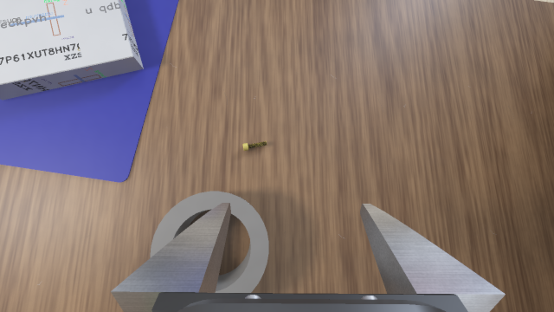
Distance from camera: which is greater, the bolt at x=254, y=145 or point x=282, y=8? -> point x=282, y=8
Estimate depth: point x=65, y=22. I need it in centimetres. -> 26.2
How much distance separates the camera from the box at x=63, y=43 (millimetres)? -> 258
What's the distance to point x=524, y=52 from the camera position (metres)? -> 0.384
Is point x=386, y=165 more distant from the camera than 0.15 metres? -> yep
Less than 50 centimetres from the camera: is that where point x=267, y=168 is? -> yep
